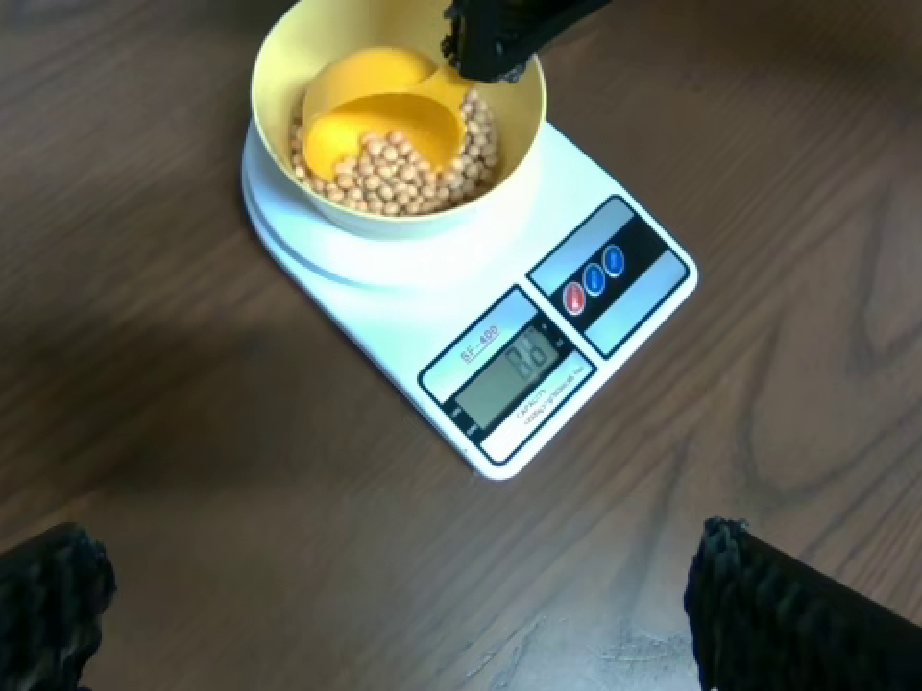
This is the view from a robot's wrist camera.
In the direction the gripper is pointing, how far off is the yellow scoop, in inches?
6.9 inches

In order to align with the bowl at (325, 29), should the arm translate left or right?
left

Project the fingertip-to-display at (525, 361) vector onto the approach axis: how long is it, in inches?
7.2 inches

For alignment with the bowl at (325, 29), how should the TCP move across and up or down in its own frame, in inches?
left: 1.4 inches, then up: 3.0 inches

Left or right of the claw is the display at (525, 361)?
right

